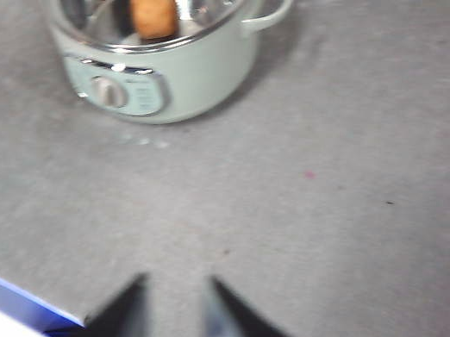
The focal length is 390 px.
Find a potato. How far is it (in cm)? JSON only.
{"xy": [153, 15], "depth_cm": 43.9}
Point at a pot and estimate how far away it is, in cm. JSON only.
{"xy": [158, 72], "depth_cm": 38.8}
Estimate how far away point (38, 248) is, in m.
0.443
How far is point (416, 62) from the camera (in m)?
0.492
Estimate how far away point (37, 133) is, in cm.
50.5
